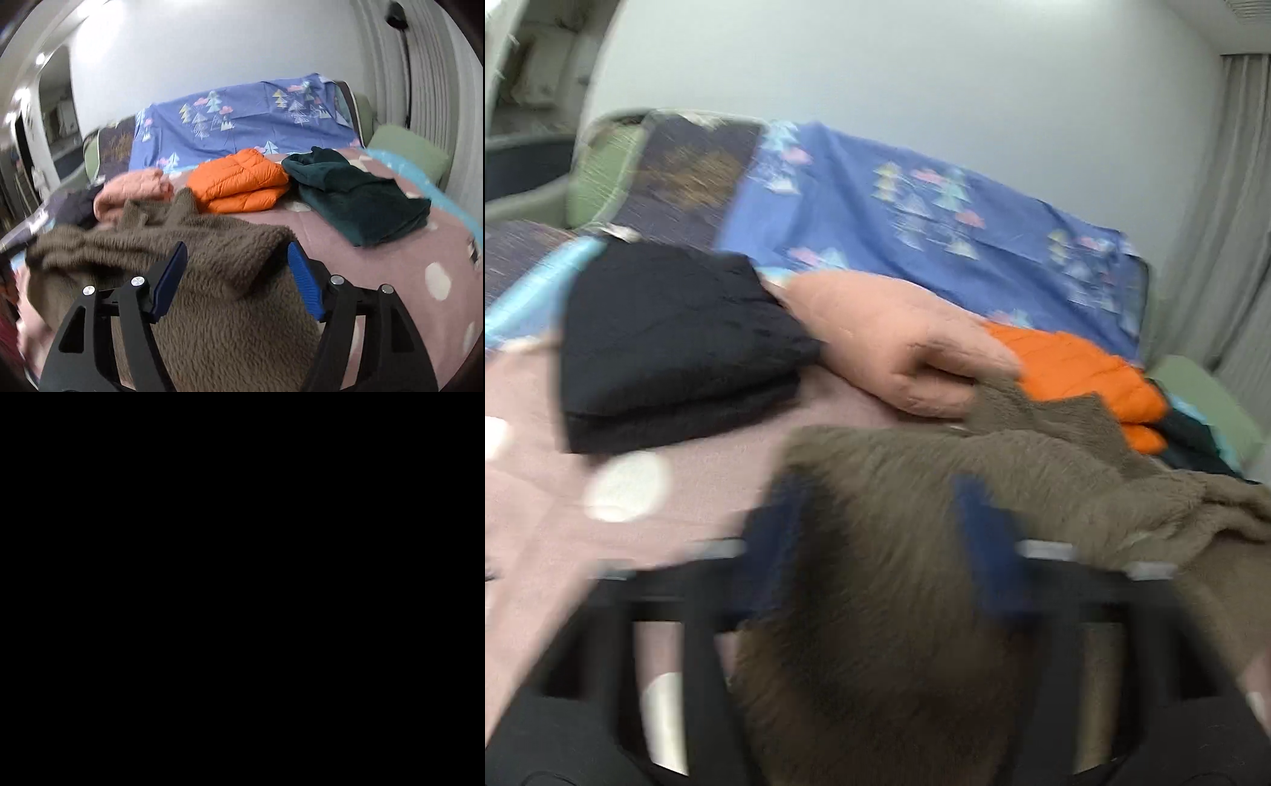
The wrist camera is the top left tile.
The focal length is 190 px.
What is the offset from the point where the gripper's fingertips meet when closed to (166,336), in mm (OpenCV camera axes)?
(-87, 129, 34)

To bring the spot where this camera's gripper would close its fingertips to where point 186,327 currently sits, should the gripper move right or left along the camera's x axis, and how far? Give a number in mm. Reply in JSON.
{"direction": "left", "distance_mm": 62}

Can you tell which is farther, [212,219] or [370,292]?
[212,219]

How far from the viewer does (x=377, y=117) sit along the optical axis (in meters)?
1.00

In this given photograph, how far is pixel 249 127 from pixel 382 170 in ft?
2.47

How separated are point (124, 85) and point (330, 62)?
1634 millimetres

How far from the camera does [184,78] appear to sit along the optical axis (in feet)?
3.53

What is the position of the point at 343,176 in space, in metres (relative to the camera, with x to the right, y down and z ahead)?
(0.231, -0.047, 0.365)

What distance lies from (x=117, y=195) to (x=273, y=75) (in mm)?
1162

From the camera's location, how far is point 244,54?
0.99 meters

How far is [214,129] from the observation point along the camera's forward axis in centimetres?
106.7

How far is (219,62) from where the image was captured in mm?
1023

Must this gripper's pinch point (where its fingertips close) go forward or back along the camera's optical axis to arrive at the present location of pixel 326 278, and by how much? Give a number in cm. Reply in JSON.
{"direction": "back", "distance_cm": 5.4}

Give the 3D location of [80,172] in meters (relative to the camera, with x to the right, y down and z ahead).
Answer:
(-1.438, -0.222, 1.226)

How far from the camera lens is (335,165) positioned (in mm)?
393

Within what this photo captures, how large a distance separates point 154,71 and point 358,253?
61.76 inches

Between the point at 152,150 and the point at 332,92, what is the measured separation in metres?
1.23

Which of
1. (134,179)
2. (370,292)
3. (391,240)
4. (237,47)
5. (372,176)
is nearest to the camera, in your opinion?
(370,292)

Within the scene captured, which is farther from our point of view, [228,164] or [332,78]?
[332,78]

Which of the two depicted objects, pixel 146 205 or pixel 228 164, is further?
pixel 228 164

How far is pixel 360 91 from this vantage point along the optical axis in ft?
3.39

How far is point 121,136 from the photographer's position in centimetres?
117.4

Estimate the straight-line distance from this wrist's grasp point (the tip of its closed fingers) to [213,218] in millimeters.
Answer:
199

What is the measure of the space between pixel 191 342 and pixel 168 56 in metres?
1.55

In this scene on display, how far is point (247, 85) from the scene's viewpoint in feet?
3.33

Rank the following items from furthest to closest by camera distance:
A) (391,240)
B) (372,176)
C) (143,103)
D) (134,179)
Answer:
(143,103) > (134,179) > (372,176) > (391,240)

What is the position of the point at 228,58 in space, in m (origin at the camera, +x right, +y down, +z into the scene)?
(-0.071, -0.943, 1.009)
